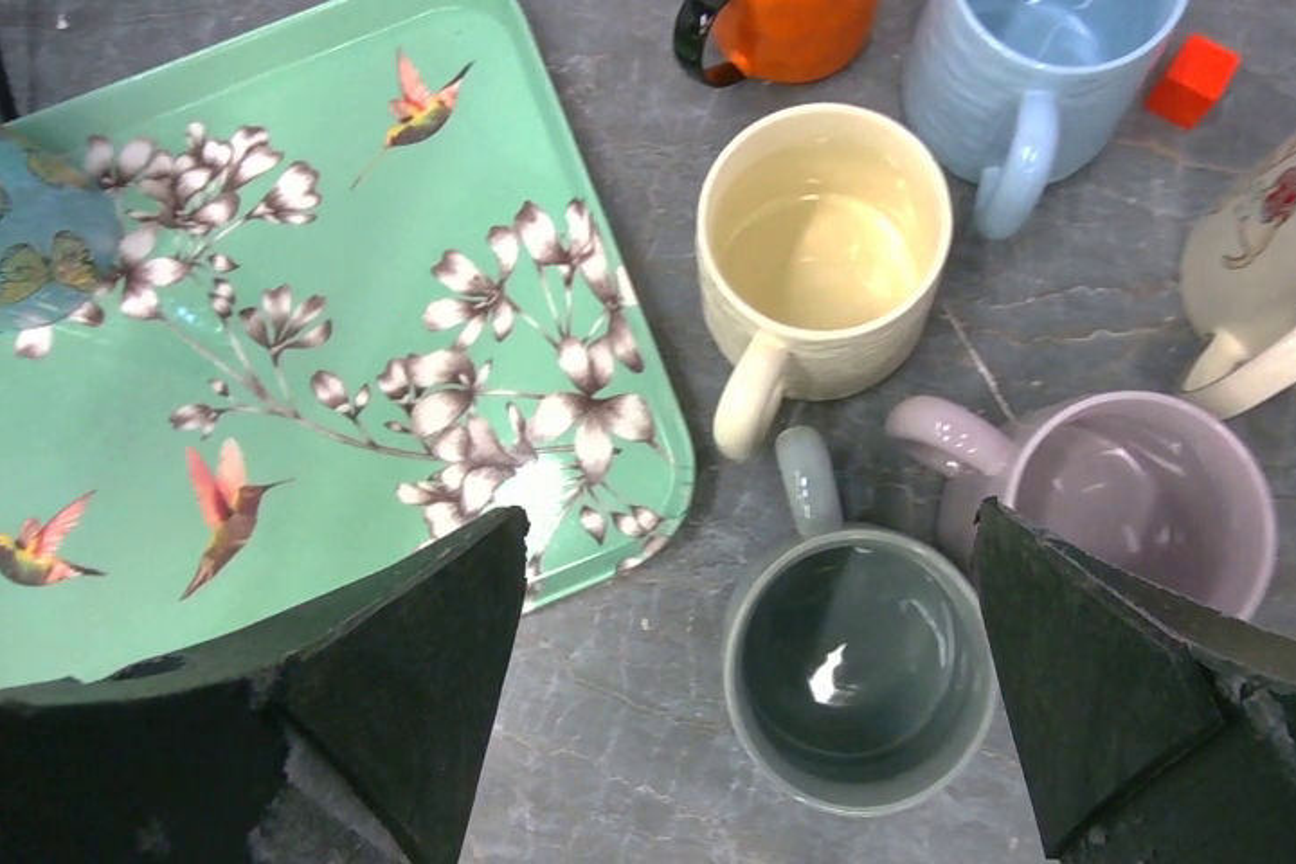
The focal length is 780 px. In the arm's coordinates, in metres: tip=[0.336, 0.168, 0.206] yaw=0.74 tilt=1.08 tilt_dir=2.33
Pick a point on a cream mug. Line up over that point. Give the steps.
Cream mug: pixel (821, 198)
Spot straight below the gripper: (765, 549)
Error right in the picture ≈ 0.025 m
Error up in the picture ≈ 0.160 m
Picture right, in the arm's axes = (cos(yaw), sin(yaw)) = (cos(0.74), sin(0.74)) = (0.738, 0.674)
Picture up, in the arm's axes = (-sin(yaw), cos(yaw)) = (-0.674, 0.738)
Move = error right × picture right + error up × picture up = 0.025 × (0.738, 0.674) + 0.160 × (-0.674, 0.738) = (-0.089, 0.135) m
New position = tip + move = (0.336, 0.168) + (-0.089, 0.135) = (0.247, 0.303) m
Distance to move = √((-0.089)² + 0.135²) = 0.162 m
Already lined up (within 0.02 m)? 0.162 ≥ 0.02, so no
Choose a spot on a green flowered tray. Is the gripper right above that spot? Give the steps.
Green flowered tray: pixel (360, 333)
Spot straight below the gripper: (765, 549)
Error right in the picture ≈ -0.189 m
Error up in the picture ≈ 0.102 m
Picture right, in the arm's axes = (cos(yaw), sin(yaw)) = (cos(0.74), sin(0.74)) = (0.738, 0.674)
Picture up, in the arm's axes = (-sin(yaw), cos(yaw)) = (-0.674, 0.738)
Move = error right × picture right + error up × picture up = -0.189 × (0.738, 0.674) + 0.102 × (-0.674, 0.738) = (-0.208, -0.052) m
New position = tip + move = (0.336, 0.168) + (-0.208, -0.052) = (0.128, 0.116) m
Distance to move = √((-0.208)² + (-0.052)²) = 0.214 m
Lined up (within 0.02 m)? 0.214 ≥ 0.02, so no
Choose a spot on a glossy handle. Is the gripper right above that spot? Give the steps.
Glossy handle: pixel (1012, 184)
Spot straight below the gripper: (765, 549)
Error right in the picture ≈ 0.094 m
Error up in the picture ≈ 0.136 m
Picture right, in the arm's axes = (cos(yaw), sin(yaw)) = (cos(0.74), sin(0.74)) = (0.738, 0.674)
Picture up, in the arm's axes = (-sin(yaw), cos(yaw)) = (-0.674, 0.738)
Move = error right × picture right + error up × picture up = 0.094 × (0.738, 0.674) + 0.136 × (-0.674, 0.738) = (-0.022, 0.164) m
New position = tip + move = (0.336, 0.168) + (-0.022, 0.164) = (0.314, 0.332) m
Distance to move = √((-0.022)² + 0.164²) = 0.165 m
Lined up (within 0.02 m)? 0.165 ≥ 0.02, so no
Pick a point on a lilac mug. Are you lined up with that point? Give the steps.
Lilac mug: pixel (1118, 467)
Spot straight below the gripper: (765, 549)
Error right in the picture ≈ 0.154 m
Error up in the picture ≈ 0.037 m
Picture right, in the arm's axes = (cos(yaw), sin(yaw)) = (cos(0.74), sin(0.74)) = (0.738, 0.674)
Picture up, in the arm's axes = (-sin(yaw), cos(yaw)) = (-0.674, 0.738)
Move = error right × picture right + error up × picture up = 0.154 × (0.738, 0.674) + 0.037 × (-0.674, 0.738) = (0.089, 0.131) m
New position = tip + move = (0.336, 0.168) + (0.089, 0.131) = (0.425, 0.299) m
Distance to move = √(0.089² + 0.131²) = 0.158 m
Lined up (within 0.02 m)? 0.158 ≥ 0.02, so no
